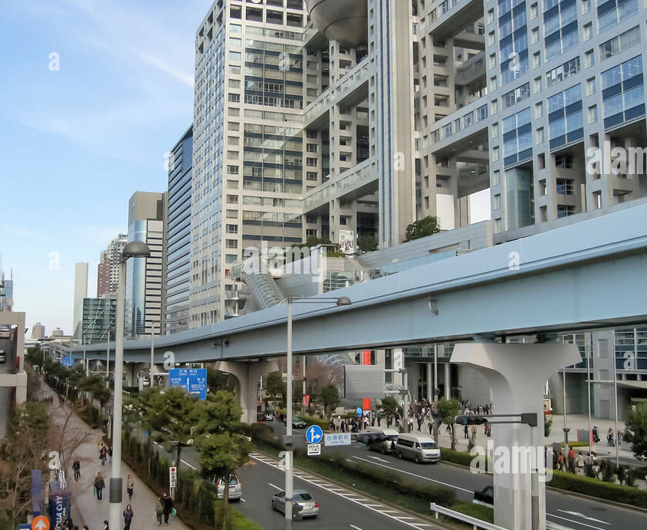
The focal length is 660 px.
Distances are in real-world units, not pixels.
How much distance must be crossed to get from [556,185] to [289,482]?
52.7 meters

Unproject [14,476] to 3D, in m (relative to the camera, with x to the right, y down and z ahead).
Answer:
(-10.50, 7.20, 21.73)

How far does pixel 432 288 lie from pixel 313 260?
46692 mm

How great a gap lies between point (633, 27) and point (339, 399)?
42934mm

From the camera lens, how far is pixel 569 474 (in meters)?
33.2

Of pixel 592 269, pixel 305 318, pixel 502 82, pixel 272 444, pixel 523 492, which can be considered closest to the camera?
pixel 592 269

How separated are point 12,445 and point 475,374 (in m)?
59.3

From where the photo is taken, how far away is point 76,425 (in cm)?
5188

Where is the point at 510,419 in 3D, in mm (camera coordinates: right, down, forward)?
(6053, 5012, 21696)

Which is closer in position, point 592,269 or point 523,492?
point 592,269

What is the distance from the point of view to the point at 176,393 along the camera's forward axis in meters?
34.4

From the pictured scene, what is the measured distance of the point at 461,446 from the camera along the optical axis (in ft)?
163

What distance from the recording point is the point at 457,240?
227 ft

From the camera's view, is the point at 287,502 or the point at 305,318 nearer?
the point at 287,502

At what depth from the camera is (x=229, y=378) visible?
65266 millimetres

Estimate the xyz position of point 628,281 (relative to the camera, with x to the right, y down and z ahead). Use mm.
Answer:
(7495, 440, 16823)

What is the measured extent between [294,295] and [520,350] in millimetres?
48129

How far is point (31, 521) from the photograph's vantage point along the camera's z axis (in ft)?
53.7

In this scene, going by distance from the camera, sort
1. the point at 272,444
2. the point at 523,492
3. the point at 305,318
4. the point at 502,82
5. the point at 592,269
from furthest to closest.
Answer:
the point at 502,82, the point at 272,444, the point at 305,318, the point at 523,492, the point at 592,269

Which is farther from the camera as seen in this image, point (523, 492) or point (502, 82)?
point (502, 82)

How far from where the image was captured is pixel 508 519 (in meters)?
22.3

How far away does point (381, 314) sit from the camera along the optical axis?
2831cm

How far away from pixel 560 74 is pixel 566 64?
1062mm
